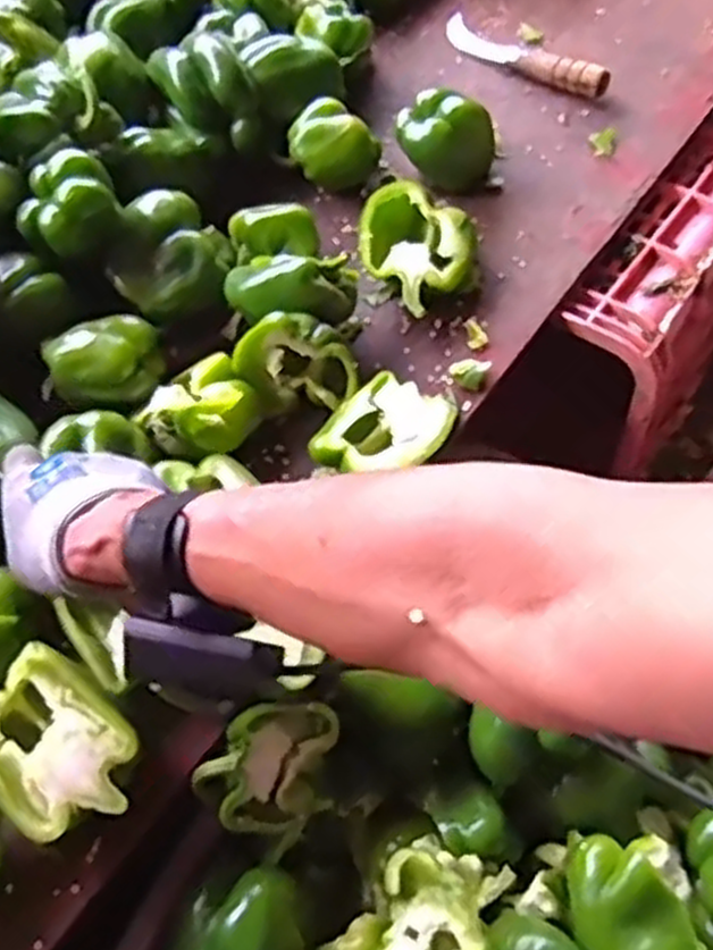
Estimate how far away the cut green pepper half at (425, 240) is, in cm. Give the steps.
Edge pixels: (417, 182), (417, 318)
Actual size ~ 10.2 cm
Size in pixels = 318 - 182 = 136 px
Focal length ~ 910 px
Distance = focal length * actual size / size in pixels = 910 * 10.2 / 136 = 68.2 cm
